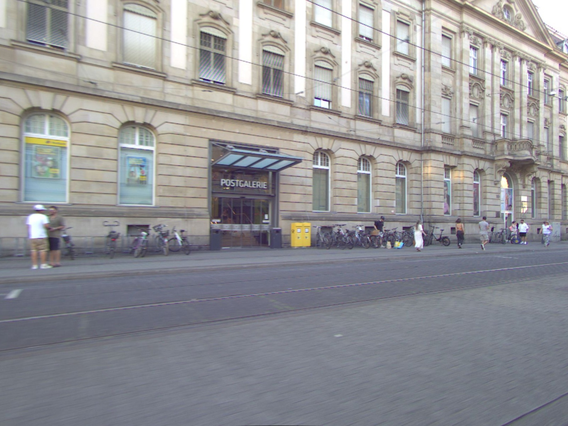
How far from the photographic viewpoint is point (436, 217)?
24.3 meters

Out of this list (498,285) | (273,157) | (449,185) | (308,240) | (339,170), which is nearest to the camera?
(498,285)

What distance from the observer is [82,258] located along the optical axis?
1198 cm

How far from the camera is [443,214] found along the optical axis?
24883 millimetres

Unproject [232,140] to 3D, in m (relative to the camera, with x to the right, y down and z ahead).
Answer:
(-2.59, -3.49, 17.44)

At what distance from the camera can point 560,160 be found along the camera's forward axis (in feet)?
117

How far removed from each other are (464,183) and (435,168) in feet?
10.2

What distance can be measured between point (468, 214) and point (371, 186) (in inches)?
346

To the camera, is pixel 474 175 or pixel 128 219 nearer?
pixel 128 219

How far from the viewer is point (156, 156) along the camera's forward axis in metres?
15.7

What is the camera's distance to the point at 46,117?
13.9 m

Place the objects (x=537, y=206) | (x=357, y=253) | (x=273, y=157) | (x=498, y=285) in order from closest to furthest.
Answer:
(x=498, y=285) < (x=357, y=253) < (x=273, y=157) < (x=537, y=206)

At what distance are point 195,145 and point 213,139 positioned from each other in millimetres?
993

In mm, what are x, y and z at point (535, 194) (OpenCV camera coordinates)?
(22625, -1638, 31718)

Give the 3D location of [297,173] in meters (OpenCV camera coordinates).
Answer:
(0.74, -2.08, 19.44)

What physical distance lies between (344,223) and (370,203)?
3.08 metres

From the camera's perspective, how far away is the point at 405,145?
23568 millimetres

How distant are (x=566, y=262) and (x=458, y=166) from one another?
14072 millimetres

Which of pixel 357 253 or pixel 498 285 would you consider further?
pixel 357 253

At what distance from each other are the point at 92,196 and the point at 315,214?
36.8 feet

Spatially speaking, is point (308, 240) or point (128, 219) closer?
point (128, 219)

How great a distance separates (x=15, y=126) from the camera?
1303cm

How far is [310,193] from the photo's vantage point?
19.8 meters
